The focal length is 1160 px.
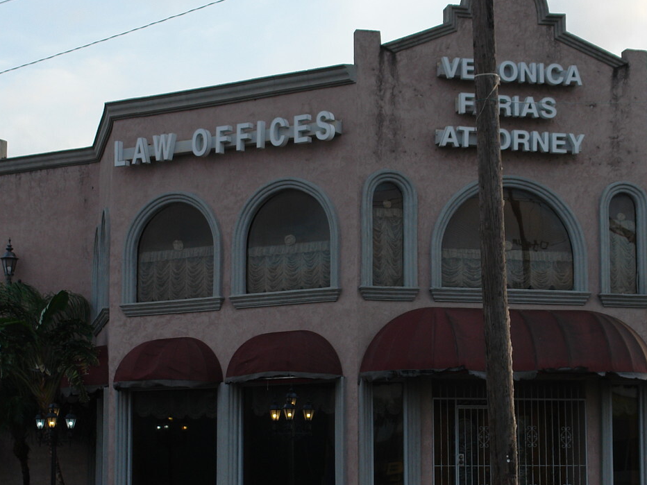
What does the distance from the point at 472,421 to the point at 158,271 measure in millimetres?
6467

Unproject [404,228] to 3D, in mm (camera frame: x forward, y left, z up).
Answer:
(19978, -1391, 237)

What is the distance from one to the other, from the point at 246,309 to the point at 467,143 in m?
4.82

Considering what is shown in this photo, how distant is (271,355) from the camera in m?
19.5

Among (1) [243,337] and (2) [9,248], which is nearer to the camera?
(1) [243,337]

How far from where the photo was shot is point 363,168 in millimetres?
19932

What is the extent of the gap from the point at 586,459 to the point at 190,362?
7.00m

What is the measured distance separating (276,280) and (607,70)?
695 centimetres

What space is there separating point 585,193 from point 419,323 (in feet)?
12.9

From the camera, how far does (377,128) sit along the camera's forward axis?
20096 mm

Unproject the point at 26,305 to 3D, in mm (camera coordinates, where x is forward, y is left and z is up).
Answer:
(22912, 5753, -1235)

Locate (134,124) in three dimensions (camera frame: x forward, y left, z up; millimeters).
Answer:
(22151, 3520, 2194)

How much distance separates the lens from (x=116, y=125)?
22.4m

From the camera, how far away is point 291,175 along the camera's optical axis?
20.5m

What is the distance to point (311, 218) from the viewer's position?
20424 millimetres

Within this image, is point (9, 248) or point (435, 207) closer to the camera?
point (435, 207)

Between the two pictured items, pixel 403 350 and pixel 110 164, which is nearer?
pixel 403 350

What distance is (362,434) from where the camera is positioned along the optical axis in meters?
19.3

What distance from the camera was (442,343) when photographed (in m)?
18.5

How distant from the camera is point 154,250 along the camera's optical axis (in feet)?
71.5

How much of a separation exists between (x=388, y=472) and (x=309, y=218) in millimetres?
4611
